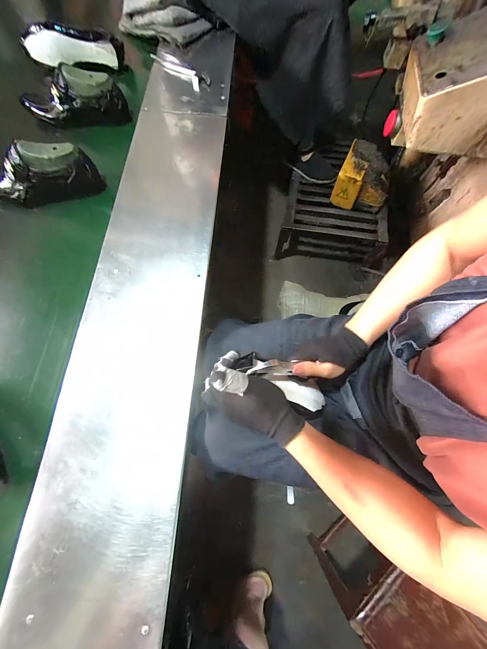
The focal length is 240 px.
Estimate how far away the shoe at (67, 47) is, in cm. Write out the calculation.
Opposite edges: (20, 42), (124, 50)
True size parallel to the image plane ≈ 29.3 cm
Size in pixels = √((124 - 20)² + (50 - 42)²) = 104 px
Distance from the camera = focal length × true size / size in pixels = 240 × 29.3 / 104 = 67.6 cm
